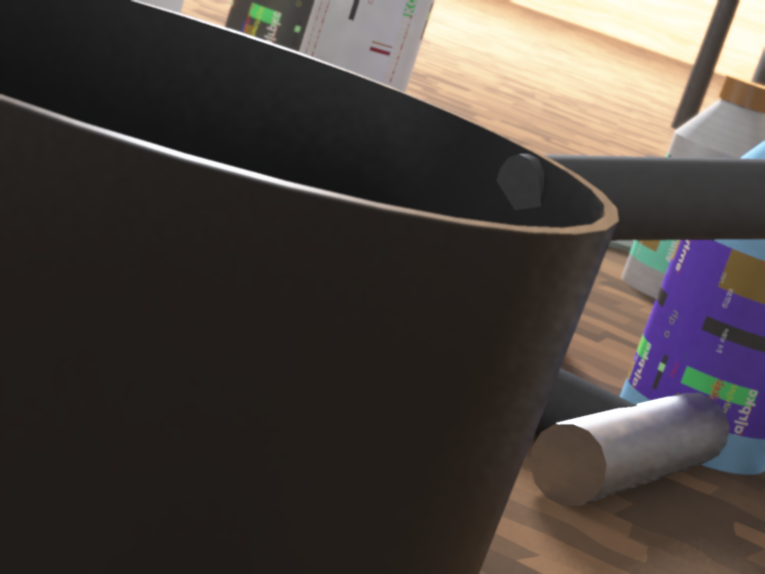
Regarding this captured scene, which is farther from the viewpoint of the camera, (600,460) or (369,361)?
(600,460)

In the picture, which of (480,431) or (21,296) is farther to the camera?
(480,431)

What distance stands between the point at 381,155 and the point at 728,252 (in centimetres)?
20.5

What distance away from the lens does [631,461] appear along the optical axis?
517mm

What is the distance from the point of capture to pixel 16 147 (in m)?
0.25

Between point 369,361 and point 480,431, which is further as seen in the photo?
point 480,431

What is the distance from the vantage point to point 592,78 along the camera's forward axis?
7.943 ft

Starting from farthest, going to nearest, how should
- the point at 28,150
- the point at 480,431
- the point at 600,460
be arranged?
the point at 600,460, the point at 480,431, the point at 28,150

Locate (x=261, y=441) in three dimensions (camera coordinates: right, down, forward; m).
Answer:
(-0.021, 0.026, 0.272)

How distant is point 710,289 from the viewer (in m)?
0.60

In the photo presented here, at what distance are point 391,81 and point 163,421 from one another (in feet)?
1.57

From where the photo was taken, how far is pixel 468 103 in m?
1.54

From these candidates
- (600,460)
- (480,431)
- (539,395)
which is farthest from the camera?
(600,460)

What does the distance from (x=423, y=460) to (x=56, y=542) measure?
68mm

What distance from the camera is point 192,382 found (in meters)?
0.26

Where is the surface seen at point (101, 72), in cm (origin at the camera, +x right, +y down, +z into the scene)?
(-7.7, -5.9, 43.9)

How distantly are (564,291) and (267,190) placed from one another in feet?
0.26

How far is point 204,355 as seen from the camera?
0.26 m

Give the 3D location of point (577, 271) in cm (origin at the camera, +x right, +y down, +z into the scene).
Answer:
(3.8, -0.3, 31.1)

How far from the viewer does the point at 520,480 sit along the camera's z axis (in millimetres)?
520

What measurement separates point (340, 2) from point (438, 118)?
12.06 inches

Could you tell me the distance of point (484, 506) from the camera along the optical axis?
1.059 ft

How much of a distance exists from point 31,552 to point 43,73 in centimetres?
19.6
